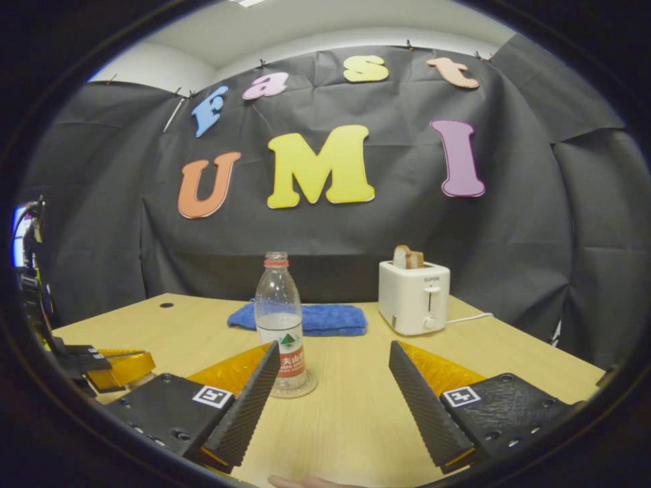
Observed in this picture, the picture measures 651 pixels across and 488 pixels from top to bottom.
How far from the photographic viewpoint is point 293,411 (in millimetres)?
192

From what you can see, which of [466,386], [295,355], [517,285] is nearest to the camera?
[466,386]

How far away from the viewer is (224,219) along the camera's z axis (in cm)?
75.8

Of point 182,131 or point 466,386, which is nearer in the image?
point 466,386

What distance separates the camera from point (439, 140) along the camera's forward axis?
0.53m

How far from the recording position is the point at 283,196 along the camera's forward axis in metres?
0.69

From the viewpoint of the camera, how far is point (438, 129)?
0.52 metres

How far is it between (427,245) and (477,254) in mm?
166

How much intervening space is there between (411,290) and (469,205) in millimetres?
363

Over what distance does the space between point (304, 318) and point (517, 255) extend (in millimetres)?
650

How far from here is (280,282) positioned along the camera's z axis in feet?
0.83

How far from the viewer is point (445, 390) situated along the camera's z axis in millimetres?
67

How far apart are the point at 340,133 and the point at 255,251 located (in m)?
0.54

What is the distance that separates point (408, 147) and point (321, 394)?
71.5 centimetres

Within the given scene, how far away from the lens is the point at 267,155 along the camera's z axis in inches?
28.47

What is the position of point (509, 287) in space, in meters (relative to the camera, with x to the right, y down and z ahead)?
(0.565, 0.148, 0.478)

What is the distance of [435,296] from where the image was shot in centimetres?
37.6

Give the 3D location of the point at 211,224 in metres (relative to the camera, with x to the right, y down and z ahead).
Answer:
(-0.450, -0.088, 0.775)

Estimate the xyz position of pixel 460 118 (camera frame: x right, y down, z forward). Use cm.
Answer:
(44.5, -48.7, 50.4)

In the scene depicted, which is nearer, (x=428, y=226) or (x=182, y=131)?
(x=428, y=226)

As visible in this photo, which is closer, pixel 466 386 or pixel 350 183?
pixel 466 386

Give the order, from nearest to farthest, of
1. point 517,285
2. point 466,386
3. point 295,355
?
1. point 466,386
2. point 295,355
3. point 517,285

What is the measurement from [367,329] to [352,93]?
90.8 cm
